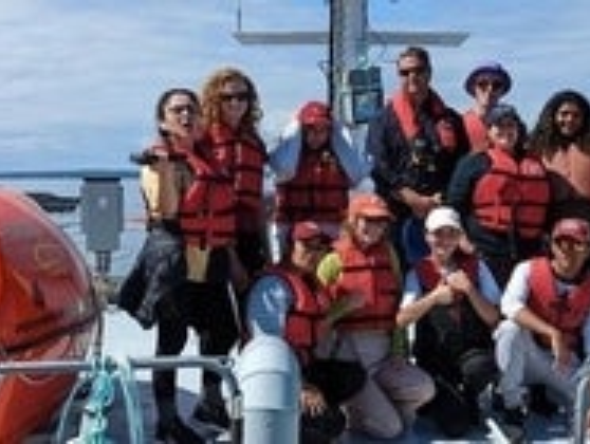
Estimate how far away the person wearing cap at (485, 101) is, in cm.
532.4
